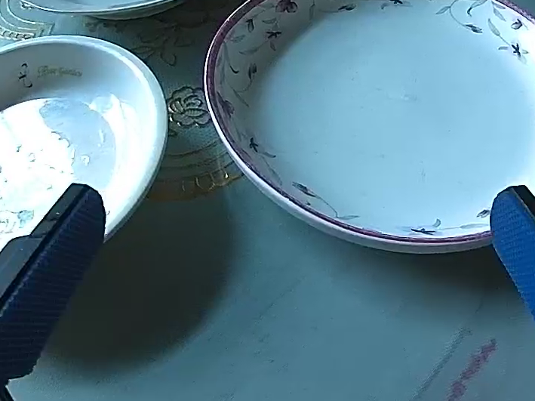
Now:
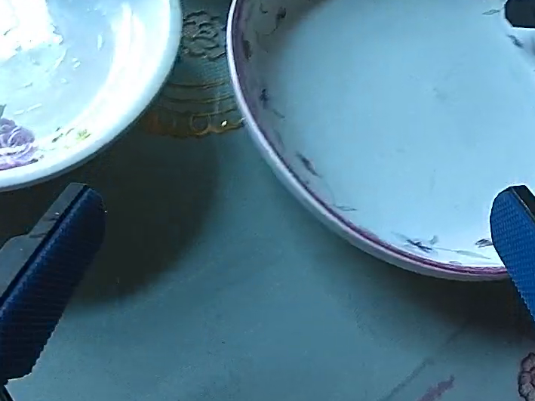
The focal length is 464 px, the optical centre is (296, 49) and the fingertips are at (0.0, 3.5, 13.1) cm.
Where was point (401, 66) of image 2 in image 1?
[371, 82]
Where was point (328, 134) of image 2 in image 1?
[319, 159]
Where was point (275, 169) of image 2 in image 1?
[279, 202]
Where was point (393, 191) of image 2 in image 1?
[389, 191]
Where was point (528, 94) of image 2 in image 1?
[497, 71]
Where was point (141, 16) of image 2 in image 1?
[130, 104]
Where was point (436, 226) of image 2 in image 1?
[436, 210]
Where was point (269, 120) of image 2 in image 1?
[262, 162]
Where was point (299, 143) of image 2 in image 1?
[293, 174]
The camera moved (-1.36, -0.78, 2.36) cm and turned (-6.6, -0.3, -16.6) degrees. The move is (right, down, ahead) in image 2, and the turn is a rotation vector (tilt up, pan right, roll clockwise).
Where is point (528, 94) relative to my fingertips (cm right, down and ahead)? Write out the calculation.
Match in image 1: (497, 71)
Lens distortion: too large to triangulate
Depth ≈ 24.0 cm
Right of the camera ≈ 13.2 cm
Down from the camera ≈ 2.5 cm
Offset = (right, down, depth) - fingertips = (13.2, 2.5, 24.0) - (0.0, 3.5, 13.1) = (13.2, -1.0, 10.9) cm
Would the fingertips close on that exact spot? no
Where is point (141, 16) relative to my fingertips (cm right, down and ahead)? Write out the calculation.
Match in image 1: (130, 104)
Lens distortion: too large to triangulate
Depth ≈ 19.7 cm
Right of the camera ≈ -6.9 cm
Down from the camera ≈ -1.5 cm
Offset = (right, down, depth) - fingertips = (-6.9, -1.5, 19.7) - (0.0, 3.5, 13.1) = (-6.9, -5.0, 6.6) cm
Would the fingertips close on that exact spot? no
